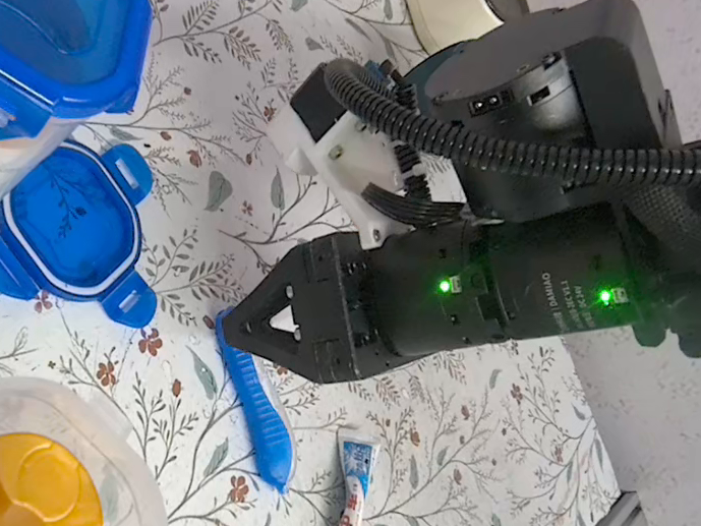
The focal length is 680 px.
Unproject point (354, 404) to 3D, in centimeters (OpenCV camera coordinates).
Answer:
(-0.2, 9.2, 47.6)

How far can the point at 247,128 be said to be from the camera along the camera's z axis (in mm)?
475

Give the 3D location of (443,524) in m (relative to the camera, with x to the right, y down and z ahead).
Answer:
(0.062, 0.179, 0.510)

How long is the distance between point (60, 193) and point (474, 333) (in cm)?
21.5

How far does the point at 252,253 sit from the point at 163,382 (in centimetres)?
11.5

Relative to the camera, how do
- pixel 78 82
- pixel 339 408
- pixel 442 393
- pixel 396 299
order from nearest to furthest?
pixel 78 82 < pixel 396 299 < pixel 339 408 < pixel 442 393

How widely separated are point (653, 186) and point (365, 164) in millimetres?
126

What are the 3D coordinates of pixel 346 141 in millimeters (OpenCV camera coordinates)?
(-6, -54, 350)

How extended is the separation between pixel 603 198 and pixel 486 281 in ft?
0.177

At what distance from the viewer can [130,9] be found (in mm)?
226

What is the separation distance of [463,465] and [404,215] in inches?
10.83

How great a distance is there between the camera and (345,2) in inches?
24.84

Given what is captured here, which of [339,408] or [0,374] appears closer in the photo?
[0,374]

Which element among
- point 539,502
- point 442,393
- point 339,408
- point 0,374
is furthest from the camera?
point 539,502

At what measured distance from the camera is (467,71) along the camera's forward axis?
0.296 metres

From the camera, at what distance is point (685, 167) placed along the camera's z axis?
26.4cm

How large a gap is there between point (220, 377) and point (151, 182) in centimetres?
11.3

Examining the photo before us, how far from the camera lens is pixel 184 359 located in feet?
1.212

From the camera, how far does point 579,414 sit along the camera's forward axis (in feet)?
2.428

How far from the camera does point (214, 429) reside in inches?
14.58

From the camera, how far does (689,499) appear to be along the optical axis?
77.2 centimetres

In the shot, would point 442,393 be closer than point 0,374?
No
